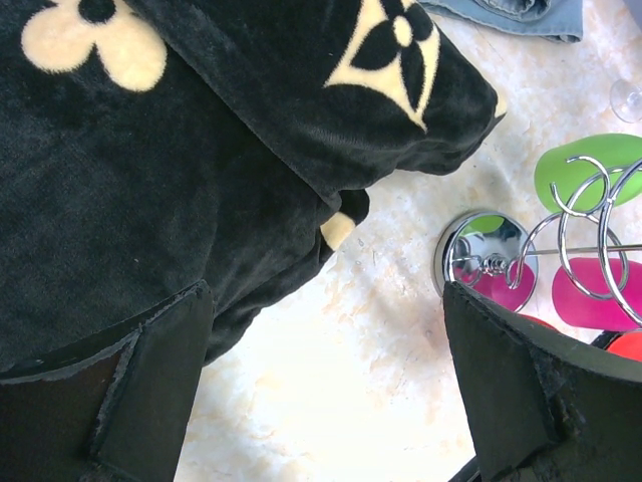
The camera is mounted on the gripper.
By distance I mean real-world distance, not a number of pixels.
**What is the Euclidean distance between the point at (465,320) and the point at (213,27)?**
23.7 cm

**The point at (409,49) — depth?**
31.2 cm

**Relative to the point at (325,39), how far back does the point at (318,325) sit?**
18.5 cm

